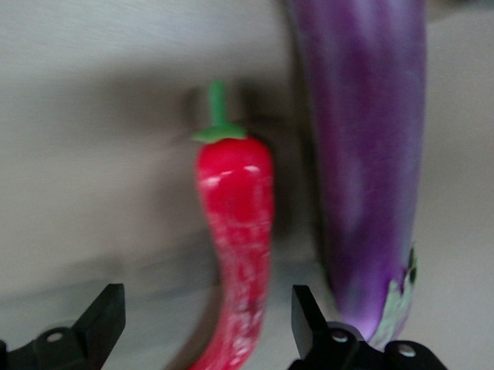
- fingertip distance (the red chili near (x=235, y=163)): 8 cm.
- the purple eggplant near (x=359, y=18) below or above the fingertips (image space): Above.
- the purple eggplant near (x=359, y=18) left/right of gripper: Right.
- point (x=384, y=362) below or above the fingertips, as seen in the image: Below.
